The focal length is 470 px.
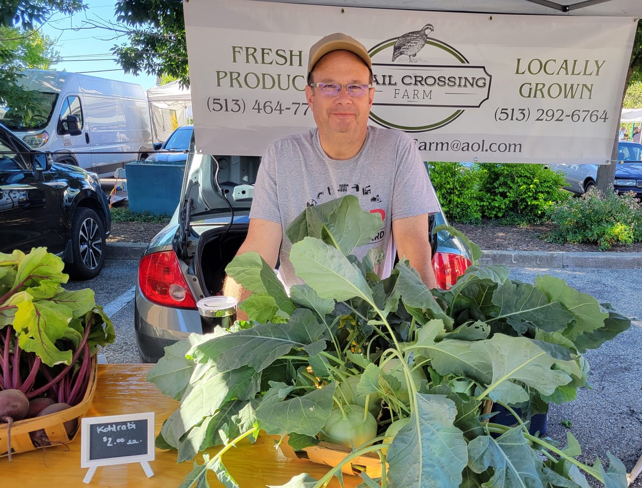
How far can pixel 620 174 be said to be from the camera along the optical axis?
1225 cm

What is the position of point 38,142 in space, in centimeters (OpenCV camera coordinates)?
(-634, -228, 1055)

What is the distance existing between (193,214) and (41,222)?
284 centimetres

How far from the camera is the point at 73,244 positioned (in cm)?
562

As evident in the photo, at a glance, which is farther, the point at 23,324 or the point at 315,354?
the point at 23,324

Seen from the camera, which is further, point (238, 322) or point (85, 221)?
point (85, 221)

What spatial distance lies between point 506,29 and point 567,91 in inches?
23.0

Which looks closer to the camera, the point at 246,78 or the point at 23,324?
the point at 23,324

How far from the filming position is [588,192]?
8.24 meters

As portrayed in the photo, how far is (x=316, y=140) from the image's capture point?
2.27 m

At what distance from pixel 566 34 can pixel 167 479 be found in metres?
3.22

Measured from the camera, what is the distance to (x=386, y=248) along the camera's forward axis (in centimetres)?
232

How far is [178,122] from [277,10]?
2105 centimetres

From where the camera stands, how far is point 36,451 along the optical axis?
1.29 meters

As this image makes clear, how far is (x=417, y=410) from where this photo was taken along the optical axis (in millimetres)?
840

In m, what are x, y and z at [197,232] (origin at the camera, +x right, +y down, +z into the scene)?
(-0.80, -0.07, 3.04)

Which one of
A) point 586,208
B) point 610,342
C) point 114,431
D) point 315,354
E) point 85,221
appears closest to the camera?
point 315,354

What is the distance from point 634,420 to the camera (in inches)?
124

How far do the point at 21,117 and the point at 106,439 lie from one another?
6.48 meters

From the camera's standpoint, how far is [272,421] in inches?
37.2

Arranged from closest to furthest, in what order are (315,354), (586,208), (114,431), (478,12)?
(315,354)
(114,431)
(478,12)
(586,208)

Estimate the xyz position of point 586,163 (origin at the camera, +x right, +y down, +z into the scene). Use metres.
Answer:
(1.86, -0.57, 3.30)

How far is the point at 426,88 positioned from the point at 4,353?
2.70m
